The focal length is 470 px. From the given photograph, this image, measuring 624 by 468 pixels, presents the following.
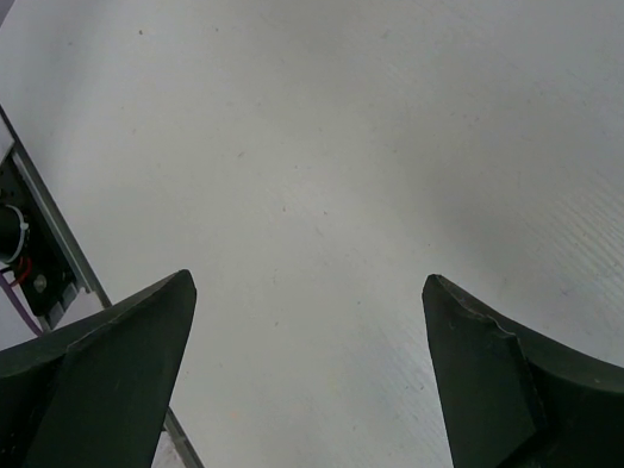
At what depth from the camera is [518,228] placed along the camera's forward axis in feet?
0.930

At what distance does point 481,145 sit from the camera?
299mm

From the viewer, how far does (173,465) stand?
0.399 meters

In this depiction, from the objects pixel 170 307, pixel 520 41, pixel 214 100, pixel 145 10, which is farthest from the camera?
pixel 145 10

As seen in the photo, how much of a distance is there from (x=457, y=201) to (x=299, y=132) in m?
0.139

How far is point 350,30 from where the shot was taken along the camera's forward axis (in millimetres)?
357

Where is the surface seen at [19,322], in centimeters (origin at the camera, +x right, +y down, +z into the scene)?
(-34.2, 10.3, 55.2)

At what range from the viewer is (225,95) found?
0.416m

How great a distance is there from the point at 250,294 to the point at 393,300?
0.400 feet

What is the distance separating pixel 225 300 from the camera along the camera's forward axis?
0.393 meters

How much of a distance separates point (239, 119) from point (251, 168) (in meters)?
0.047

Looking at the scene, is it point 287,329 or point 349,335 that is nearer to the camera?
point 349,335

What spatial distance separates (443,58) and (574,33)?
0.081 meters

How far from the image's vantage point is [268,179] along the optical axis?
1.257ft

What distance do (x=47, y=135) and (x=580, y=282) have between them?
22.30 inches

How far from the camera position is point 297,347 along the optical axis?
0.354 m

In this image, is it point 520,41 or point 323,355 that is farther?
point 323,355

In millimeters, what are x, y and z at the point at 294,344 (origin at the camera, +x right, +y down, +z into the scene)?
(-13, 84, 355)

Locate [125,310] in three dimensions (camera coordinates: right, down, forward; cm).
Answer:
(-4.3, 1.8, 10.9)

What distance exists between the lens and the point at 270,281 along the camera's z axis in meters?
0.372

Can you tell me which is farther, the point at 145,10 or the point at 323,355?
the point at 145,10

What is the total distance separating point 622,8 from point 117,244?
450mm

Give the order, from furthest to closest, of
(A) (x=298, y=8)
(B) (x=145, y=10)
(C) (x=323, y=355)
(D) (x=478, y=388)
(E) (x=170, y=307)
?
(B) (x=145, y=10), (A) (x=298, y=8), (C) (x=323, y=355), (E) (x=170, y=307), (D) (x=478, y=388)
